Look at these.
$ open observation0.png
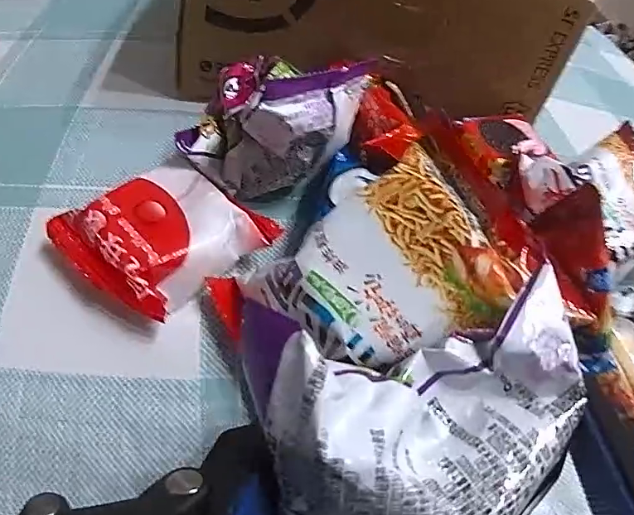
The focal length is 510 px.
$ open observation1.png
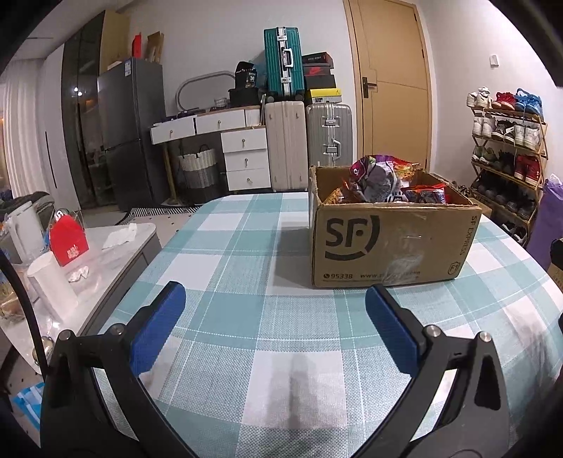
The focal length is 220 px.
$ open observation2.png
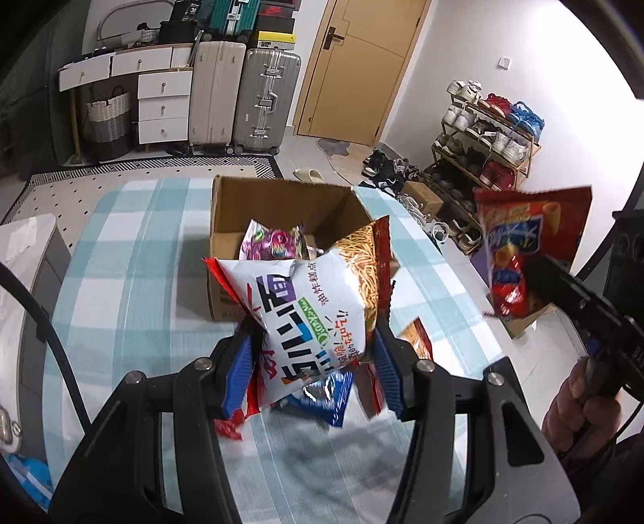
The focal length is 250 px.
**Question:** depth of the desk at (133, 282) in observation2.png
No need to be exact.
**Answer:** 28 cm

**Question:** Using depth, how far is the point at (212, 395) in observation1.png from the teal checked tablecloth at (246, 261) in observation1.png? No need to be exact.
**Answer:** 19 cm

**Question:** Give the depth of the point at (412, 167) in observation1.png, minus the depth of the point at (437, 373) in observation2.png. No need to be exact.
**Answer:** 18 cm

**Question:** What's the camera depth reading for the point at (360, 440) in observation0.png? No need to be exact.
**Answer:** 8 cm

